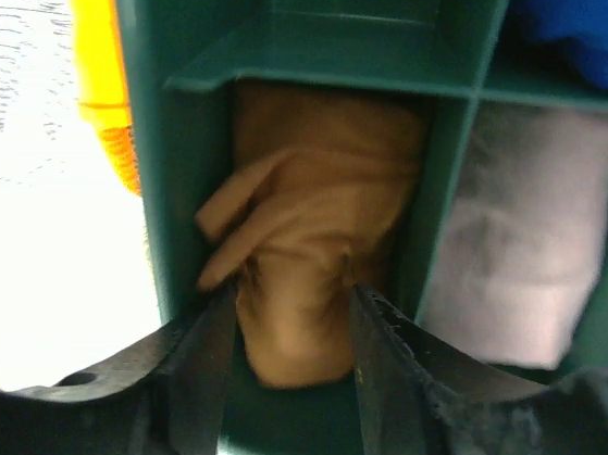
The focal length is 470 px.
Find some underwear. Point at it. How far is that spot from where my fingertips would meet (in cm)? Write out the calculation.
Where the fingertips would meet: at (290, 291), depth ~ 14.9 cm
Underwear: at (317, 205), depth ~ 12.2 cm
Forward = object depth - fingertip depth = 12.2 - 14.9 = -2.7 cm
Right of the fingertips ~ 0.7 cm
Down from the fingertips ~ -2.5 cm
Straight-line distance = sqrt(forward**2 + right**2 + down**2) = sqrt((-2.7)**2 + 0.7**2 + (-2.5)**2) = 3.7 cm
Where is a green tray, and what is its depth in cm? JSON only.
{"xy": [153, 130], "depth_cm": 8.9}
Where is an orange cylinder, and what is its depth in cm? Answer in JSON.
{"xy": [98, 76], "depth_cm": 12.6}
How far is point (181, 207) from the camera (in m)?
0.106
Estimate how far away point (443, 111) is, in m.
0.109
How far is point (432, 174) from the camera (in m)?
0.114
